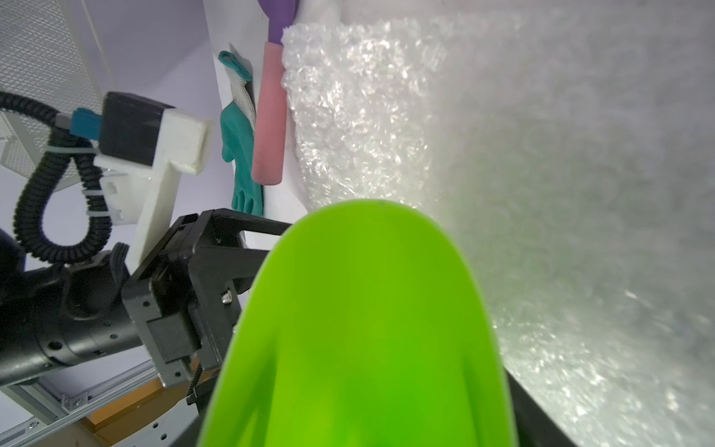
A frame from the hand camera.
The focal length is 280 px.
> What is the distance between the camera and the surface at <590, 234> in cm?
8.5 centimeters
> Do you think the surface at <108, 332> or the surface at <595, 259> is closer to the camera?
the surface at <595, 259>
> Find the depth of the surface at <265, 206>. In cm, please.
38.5 centimeters
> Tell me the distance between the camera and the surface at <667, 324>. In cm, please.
7.6 centimeters
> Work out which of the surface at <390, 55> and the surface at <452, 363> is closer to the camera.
the surface at <452, 363>
